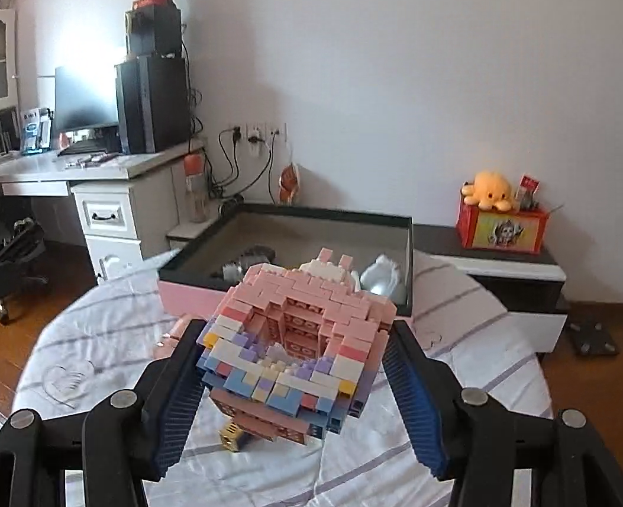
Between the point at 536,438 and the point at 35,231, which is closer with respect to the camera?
the point at 536,438

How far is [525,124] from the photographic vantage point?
1194 millimetres

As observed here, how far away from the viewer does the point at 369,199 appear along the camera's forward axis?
1.47m

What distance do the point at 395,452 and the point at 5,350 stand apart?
1.76 meters

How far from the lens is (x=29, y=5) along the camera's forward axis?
4.397 feet

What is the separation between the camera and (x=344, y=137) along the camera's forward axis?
1.38 meters

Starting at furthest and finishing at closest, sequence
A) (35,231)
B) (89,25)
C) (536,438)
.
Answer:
(89,25) → (35,231) → (536,438)

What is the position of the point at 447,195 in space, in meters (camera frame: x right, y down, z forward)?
(0.550, -0.230, 1.389)

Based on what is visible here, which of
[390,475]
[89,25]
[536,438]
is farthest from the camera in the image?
[89,25]

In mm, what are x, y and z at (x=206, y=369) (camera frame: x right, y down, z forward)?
(-28, 31, 91)

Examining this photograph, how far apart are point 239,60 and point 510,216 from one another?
1.21 m

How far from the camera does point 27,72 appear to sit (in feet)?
5.06

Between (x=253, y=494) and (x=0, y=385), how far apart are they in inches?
59.41

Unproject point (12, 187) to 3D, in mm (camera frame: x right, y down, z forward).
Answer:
(-1312, -274, 1186)

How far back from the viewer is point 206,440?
0.25 meters

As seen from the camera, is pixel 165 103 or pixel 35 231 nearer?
pixel 35 231

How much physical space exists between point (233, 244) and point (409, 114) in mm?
1029

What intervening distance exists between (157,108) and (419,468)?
1.34 m

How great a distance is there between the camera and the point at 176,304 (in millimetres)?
395

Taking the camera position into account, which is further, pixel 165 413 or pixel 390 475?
pixel 390 475

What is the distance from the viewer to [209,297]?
0.38 meters

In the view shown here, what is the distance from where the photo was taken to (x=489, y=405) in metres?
0.07

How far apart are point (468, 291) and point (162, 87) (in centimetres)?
125.1
